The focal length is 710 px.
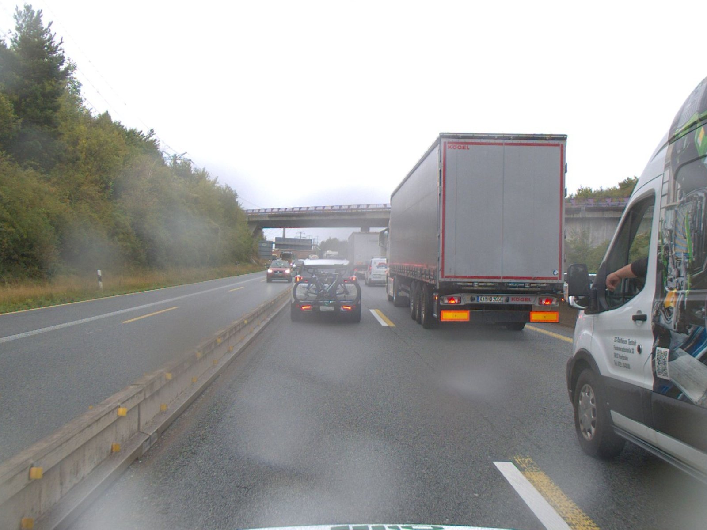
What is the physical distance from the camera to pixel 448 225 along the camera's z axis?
14.0 meters

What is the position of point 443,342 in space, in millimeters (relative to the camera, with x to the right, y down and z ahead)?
(1754, 1450, 13923)

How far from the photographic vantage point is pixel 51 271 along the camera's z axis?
3148cm

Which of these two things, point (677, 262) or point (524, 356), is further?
point (524, 356)

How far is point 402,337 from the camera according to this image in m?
14.6

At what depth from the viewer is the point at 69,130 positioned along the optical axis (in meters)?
44.0

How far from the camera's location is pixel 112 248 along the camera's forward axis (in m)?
42.7

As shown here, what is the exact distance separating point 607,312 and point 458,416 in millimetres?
2134

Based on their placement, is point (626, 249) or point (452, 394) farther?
point (452, 394)

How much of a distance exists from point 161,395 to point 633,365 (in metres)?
3.92

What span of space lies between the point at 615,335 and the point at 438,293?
28.4 feet

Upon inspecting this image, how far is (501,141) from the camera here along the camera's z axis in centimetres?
1403

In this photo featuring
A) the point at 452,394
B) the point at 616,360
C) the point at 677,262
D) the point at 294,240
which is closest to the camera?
the point at 677,262

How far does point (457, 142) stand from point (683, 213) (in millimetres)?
9765

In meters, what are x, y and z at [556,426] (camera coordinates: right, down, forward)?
(1.93, 1.46, 6.78)

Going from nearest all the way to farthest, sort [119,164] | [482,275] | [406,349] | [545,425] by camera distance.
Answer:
[545,425] → [406,349] → [482,275] → [119,164]

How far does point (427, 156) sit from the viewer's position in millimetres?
14133

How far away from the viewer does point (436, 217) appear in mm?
14189

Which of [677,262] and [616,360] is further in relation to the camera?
[616,360]

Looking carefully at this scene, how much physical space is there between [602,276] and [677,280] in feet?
3.58

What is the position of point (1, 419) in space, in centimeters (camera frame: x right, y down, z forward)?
(-334, 140, 676)

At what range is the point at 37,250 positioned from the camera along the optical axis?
29.2 meters

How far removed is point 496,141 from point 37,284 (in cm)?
2021
